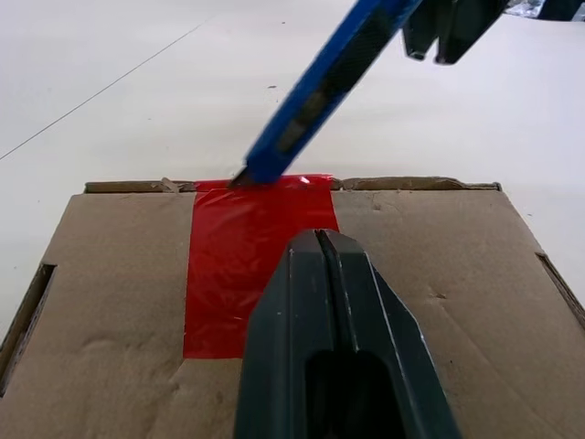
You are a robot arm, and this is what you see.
From the look of it, the red tape at <244, 260> is 4.0 inches from the camera.
The photo places the spot at pixel <166, 322> at a depth of 3.5 inches.
The spot at pixel <466, 267> appears at a camera distance of 4.0 inches.
Checking the spot at pixel <186, 29> against the spot at pixel <347, 63>, the farther from the camera turns out to be the spot at pixel <186, 29>.
